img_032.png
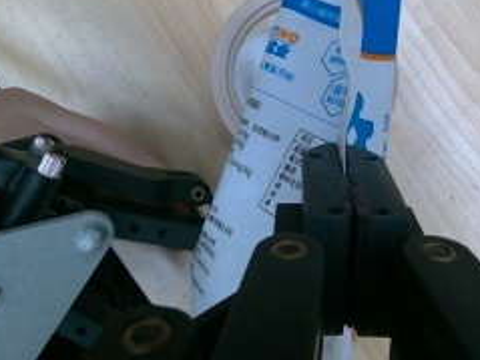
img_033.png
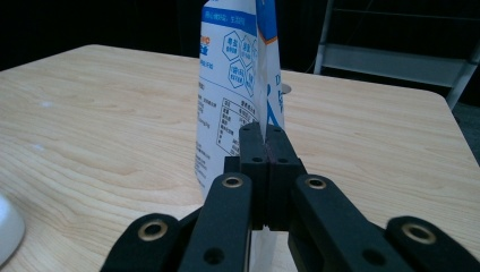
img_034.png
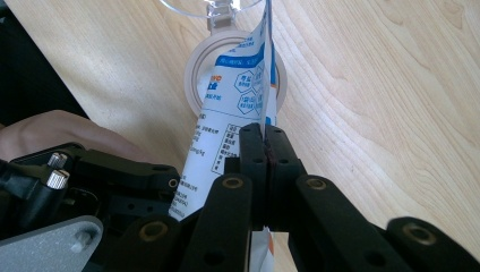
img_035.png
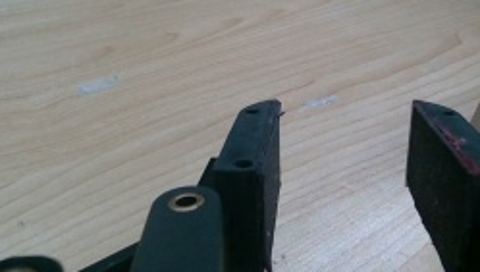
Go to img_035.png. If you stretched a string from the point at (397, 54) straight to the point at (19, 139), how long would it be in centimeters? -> 22.4 centimeters
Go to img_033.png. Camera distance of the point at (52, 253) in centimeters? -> 18.5 centimeters
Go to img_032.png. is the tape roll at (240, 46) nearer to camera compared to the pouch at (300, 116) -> no
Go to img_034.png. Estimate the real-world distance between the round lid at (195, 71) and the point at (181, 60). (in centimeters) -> 10.1 centimeters
